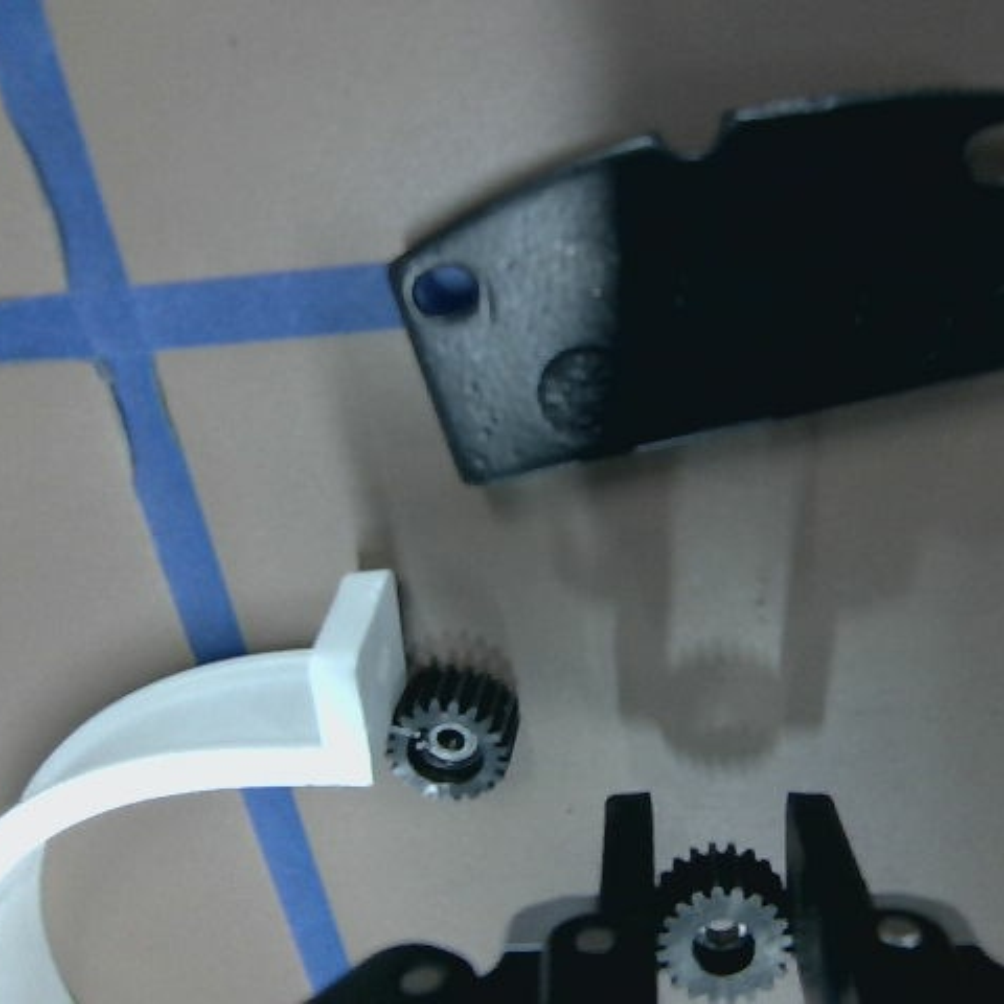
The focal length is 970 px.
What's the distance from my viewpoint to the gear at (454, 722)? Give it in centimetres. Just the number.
16.3
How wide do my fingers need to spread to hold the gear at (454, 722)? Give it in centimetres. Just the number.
2.0
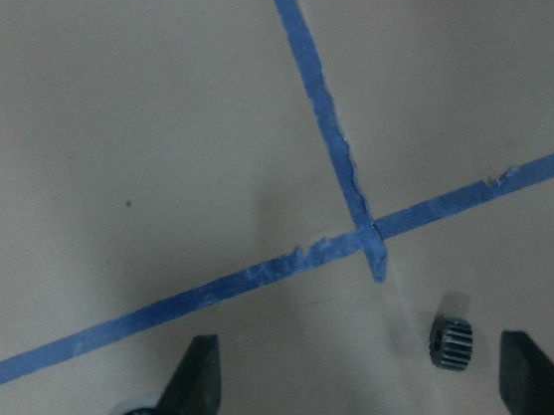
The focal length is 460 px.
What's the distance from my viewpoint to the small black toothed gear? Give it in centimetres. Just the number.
20.2
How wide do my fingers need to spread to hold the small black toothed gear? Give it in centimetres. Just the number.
1.8
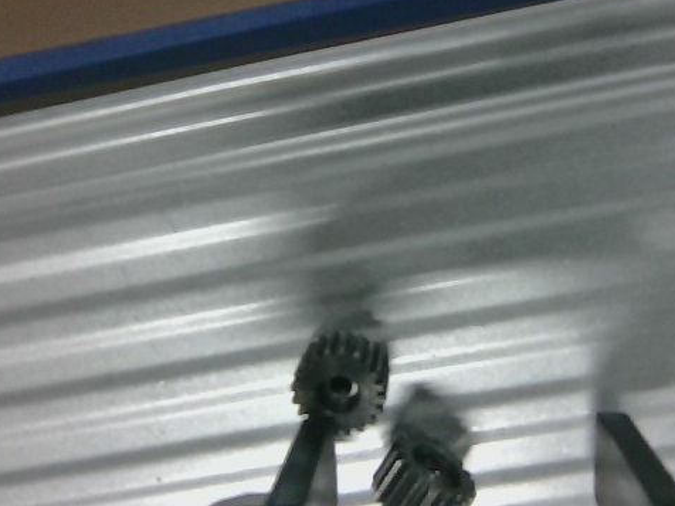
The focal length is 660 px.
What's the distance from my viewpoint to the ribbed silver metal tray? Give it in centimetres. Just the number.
14.6
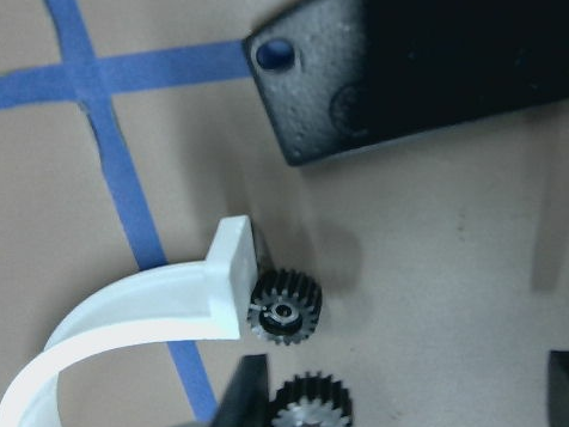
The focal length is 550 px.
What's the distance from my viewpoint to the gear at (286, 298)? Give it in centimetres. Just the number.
15.9
